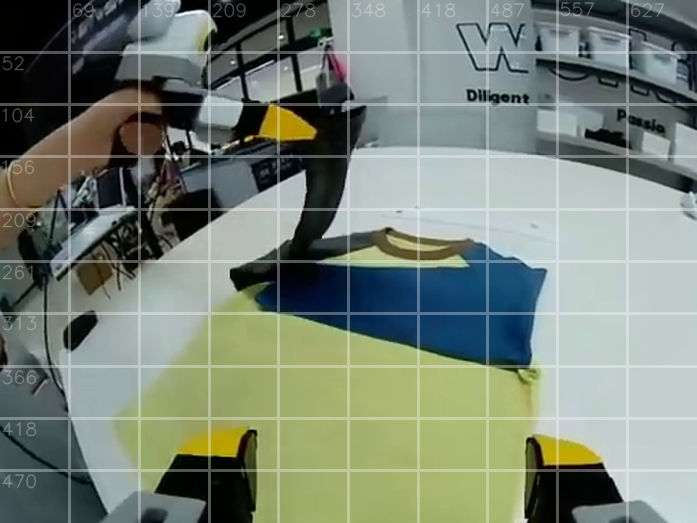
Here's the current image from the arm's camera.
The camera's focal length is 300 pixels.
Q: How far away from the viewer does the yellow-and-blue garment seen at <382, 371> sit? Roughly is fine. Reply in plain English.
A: From the viewpoint of this photo, the yellow-and-blue garment seen at <382, 371> is 24 cm away.
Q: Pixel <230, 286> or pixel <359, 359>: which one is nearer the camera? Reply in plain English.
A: Between pixel <230, 286> and pixel <359, 359>, the lens is nearest to pixel <359, 359>.
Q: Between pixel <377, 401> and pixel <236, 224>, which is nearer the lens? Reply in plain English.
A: Comparing pixel <236, 224> and pixel <377, 401>, the smaller distance from the camera belongs to pixel <377, 401>.
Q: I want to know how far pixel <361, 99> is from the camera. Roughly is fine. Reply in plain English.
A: The distance between the lens and pixel <361, 99> is 237 cm.
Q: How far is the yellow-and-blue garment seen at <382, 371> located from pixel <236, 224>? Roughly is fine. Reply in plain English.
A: The real-world distance between the yellow-and-blue garment seen at <382, 371> and pixel <236, 224> is approximately 53 cm.
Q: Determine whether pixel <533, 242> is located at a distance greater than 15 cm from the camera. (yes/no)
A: Yes.
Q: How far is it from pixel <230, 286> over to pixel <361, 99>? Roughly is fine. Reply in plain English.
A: Between pixel <230, 286> and pixel <361, 99>, the distance is 245 cm.
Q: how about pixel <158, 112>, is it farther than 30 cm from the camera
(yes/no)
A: No.
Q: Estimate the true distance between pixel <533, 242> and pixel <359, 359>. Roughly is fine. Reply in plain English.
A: A string stretched from pixel <533, 242> to pixel <359, 359> would measure 30 cm.
